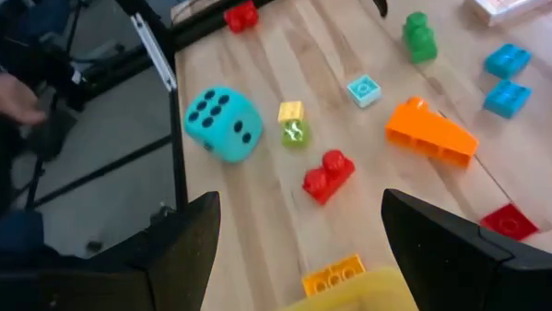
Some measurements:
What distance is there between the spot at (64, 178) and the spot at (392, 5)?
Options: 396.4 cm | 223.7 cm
223.7 cm
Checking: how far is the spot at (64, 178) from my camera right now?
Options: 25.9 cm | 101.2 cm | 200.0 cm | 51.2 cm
200.0 cm
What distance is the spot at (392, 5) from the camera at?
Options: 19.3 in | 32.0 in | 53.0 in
19.3 in
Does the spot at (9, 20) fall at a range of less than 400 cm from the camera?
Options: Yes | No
Yes
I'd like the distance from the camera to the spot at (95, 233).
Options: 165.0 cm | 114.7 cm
165.0 cm
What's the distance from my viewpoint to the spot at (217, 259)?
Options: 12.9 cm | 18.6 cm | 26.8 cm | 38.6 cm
38.6 cm
